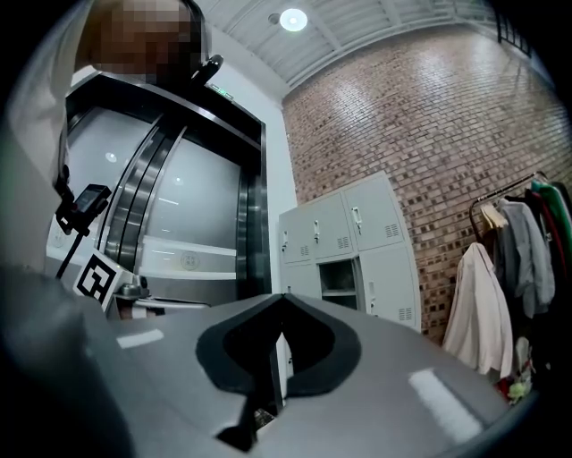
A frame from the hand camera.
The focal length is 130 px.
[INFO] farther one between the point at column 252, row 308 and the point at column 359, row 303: the point at column 359, row 303
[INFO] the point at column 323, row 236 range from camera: 823 mm
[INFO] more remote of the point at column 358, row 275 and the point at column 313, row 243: the point at column 313, row 243
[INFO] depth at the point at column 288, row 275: 968 mm
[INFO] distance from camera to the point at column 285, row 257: 1023 mm
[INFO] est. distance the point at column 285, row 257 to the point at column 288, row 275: 138 mm
